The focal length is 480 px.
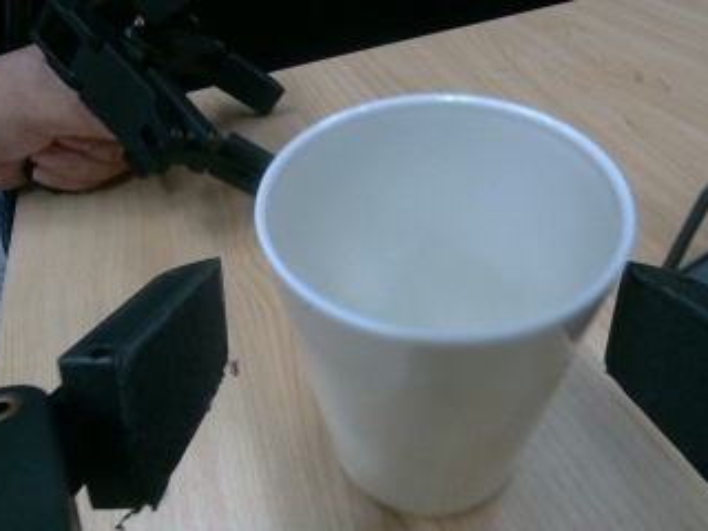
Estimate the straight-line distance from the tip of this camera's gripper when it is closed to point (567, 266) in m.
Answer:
0.039

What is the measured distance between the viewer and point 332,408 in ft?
0.366

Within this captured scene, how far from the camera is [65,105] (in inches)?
8.82

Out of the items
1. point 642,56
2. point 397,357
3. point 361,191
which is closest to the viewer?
point 397,357

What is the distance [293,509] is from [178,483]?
40 mm

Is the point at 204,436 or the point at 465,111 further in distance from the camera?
the point at 204,436

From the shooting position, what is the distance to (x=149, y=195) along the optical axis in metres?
0.272

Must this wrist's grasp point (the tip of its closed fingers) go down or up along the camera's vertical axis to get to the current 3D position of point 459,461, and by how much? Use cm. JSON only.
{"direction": "down", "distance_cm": 3.7}

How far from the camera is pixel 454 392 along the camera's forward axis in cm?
8.4

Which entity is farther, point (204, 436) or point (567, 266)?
point (204, 436)

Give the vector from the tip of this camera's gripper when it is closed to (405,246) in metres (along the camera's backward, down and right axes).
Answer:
(-0.028, -0.014, 0.003)

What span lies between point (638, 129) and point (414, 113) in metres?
0.228

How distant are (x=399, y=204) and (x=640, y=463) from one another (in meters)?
0.115

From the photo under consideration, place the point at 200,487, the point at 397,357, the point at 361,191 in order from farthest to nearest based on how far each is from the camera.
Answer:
the point at 200,487
the point at 361,191
the point at 397,357

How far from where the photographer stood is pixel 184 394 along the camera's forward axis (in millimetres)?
79

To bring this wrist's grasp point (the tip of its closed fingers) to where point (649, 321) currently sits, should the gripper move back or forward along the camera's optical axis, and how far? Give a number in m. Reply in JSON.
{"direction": "back", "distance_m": 0.030}

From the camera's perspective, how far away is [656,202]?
235 millimetres

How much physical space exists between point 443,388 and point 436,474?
0.047 metres

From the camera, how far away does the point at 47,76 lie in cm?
22.4

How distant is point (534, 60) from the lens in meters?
0.351

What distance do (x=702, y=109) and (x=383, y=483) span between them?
1.003 ft

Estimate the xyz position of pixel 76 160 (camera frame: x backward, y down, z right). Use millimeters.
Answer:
(-252, -55, -144)

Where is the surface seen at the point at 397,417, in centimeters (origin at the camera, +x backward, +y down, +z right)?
(-9.6, 3.0, 0.9)

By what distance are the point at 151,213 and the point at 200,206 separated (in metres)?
0.026

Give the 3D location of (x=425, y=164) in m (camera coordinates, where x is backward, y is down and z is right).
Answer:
(-0.126, -0.027, 0.019)

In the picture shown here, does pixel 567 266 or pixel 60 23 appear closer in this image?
pixel 567 266

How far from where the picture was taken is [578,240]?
0.104 metres
